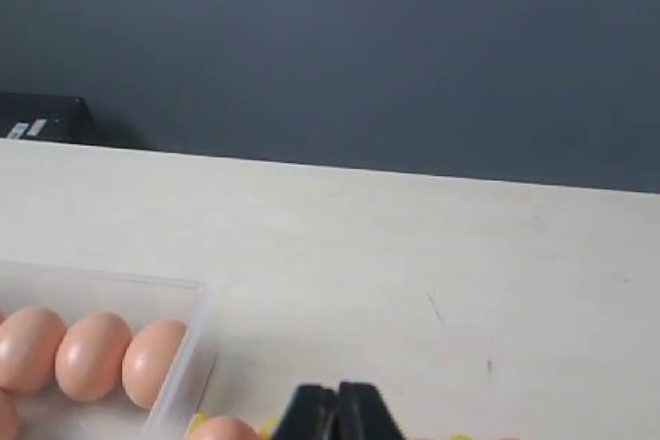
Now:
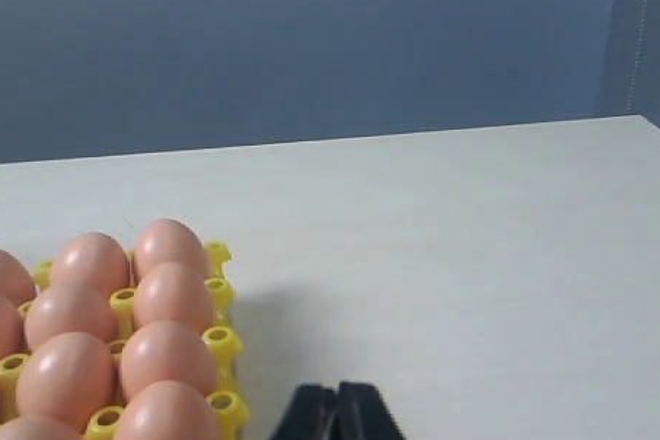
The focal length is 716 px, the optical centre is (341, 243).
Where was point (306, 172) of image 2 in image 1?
[654, 262]
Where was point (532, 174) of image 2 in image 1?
out of view
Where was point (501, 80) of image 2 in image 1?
out of view
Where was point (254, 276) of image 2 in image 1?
out of view
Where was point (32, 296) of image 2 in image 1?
out of view
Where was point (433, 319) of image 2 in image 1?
out of view
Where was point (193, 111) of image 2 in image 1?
[491, 63]
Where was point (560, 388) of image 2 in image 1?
out of view
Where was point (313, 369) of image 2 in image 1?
out of view
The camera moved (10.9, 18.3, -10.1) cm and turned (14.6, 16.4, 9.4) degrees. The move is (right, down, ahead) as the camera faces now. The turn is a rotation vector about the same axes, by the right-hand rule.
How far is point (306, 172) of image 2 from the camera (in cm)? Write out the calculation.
In image 1: (654, 262)
Lens distortion: small
Corrected for the turn = (654, 262) rotated by (-14.6, -16.4, -9.4) degrees = (451, 408)
Disparity in y = 408 - 172 = 236 px
Pixels from centre = 408 - 243 = 165 px
Depth = (focal length * move down - pixels from centre * move ahead) / disparity = (716 * 18.3 - 165 * (-10.1)) / 236 = (13102.8 - (-1666.5)) / 236 = 14769.3 / 236 = 62.6 cm
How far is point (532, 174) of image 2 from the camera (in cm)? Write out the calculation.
In image 1: out of view, so can't triangulate
Depth by eye: about 60.5 cm
